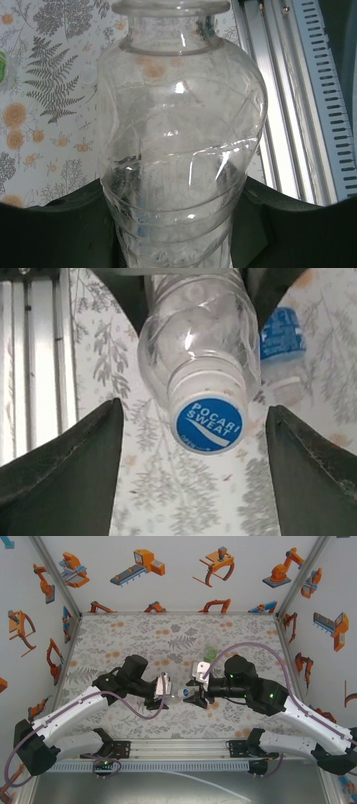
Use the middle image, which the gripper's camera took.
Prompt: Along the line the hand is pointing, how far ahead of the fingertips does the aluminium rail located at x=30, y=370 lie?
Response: 19.6 cm

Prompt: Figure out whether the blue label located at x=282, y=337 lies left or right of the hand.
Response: right

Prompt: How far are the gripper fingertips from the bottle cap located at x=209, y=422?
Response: 1.3 cm

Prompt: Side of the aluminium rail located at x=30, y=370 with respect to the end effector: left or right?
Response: left

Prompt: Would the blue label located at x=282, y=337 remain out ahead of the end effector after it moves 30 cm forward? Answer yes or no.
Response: no

